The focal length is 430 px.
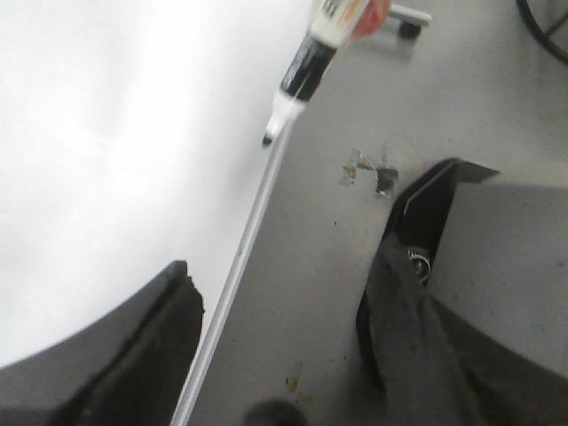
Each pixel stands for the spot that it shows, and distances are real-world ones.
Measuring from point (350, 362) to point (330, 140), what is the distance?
0.535 m

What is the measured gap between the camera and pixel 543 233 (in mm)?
599

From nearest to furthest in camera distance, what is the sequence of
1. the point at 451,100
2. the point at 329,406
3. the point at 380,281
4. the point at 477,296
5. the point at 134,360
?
the point at 134,360, the point at 380,281, the point at 477,296, the point at 329,406, the point at 451,100

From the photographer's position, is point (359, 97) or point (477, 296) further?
point (359, 97)

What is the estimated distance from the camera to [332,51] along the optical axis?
0.165m

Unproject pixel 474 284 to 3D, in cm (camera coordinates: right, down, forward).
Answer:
(30.5, 14.7, 70.6)

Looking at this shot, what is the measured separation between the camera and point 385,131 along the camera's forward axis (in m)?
1.095

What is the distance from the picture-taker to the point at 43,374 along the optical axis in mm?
69

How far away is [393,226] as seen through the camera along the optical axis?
1.003 metres

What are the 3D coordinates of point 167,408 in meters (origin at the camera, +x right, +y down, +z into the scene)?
(-0.027, 0.050, 0.102)

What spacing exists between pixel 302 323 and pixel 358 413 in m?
0.233

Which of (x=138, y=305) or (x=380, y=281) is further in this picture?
(x=380, y=281)

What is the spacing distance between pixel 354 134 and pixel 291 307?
0.455m

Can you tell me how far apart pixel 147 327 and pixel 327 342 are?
1.009m

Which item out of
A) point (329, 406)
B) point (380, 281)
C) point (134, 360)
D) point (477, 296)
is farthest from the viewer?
point (329, 406)

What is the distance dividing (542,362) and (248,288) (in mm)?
668

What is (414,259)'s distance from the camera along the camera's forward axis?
0.877 m

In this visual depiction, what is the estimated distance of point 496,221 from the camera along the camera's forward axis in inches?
28.04

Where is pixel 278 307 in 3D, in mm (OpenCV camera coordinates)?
(-16, 276, 1052)

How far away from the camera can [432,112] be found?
1096 millimetres

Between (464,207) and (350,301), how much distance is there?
36.8 cm

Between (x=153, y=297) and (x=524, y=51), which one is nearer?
(x=153, y=297)

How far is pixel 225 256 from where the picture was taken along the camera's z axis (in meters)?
0.395
